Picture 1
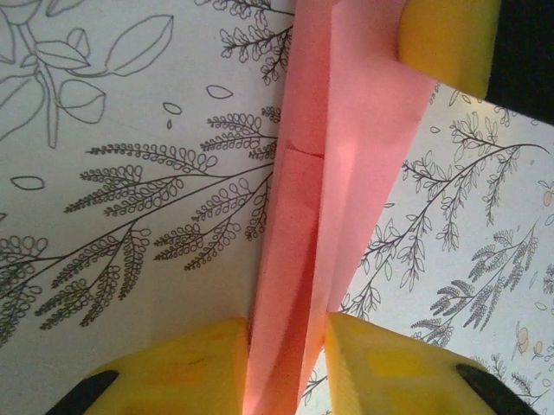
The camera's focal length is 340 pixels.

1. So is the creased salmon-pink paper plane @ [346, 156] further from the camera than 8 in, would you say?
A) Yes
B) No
B)
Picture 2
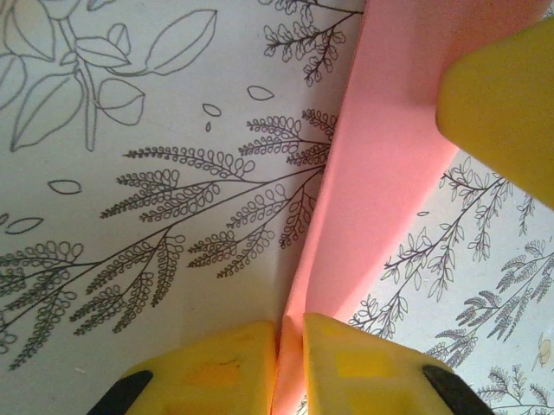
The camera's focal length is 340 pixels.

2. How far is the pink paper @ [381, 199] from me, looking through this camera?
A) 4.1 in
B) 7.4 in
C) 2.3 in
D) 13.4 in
A)
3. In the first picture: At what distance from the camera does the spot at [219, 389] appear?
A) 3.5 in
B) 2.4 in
B)
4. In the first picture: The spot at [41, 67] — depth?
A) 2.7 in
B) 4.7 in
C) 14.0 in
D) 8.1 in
A)
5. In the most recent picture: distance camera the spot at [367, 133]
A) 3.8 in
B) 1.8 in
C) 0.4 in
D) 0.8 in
A)
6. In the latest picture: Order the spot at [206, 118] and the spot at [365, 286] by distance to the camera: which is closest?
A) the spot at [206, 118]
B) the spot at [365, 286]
A)
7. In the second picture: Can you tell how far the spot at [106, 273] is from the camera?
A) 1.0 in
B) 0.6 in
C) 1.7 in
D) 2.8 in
D)
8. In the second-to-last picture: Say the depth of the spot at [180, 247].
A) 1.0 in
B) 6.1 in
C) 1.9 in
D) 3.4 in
D)
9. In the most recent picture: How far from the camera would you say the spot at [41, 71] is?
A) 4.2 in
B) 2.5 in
B)
